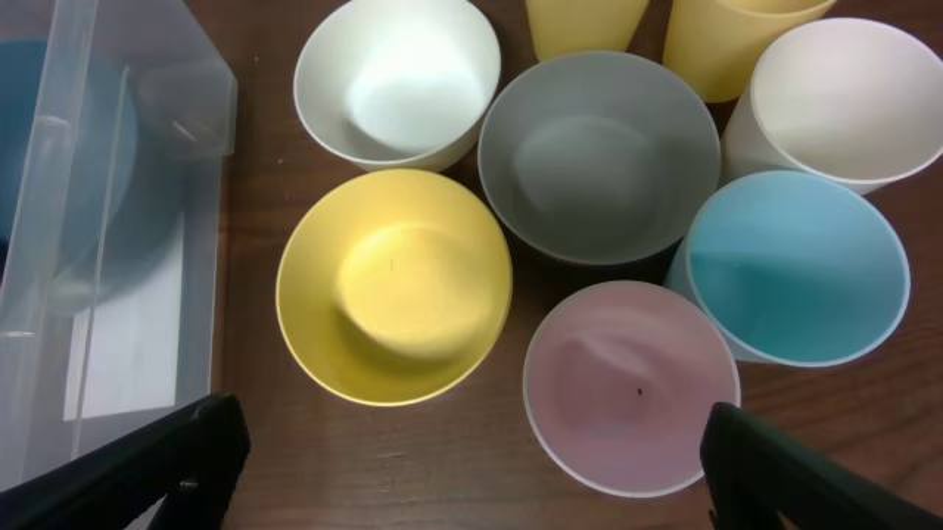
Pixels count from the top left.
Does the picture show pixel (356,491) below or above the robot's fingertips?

below

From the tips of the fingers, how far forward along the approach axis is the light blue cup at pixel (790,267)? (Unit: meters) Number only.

0.138

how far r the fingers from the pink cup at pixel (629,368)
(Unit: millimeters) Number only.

176

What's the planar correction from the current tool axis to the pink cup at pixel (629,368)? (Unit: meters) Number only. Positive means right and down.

0.084, 0.082

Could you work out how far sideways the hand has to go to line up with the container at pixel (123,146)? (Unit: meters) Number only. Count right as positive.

-0.157

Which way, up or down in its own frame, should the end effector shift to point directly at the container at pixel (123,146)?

up

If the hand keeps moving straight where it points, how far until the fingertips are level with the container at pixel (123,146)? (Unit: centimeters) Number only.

14.4

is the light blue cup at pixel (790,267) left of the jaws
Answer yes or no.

no

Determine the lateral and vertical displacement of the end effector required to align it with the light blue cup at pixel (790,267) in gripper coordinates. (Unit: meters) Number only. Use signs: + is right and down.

0.156, 0.026

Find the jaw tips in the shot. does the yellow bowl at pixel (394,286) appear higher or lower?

higher

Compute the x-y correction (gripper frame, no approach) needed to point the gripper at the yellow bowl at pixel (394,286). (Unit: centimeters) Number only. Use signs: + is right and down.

-4.4, 5.7

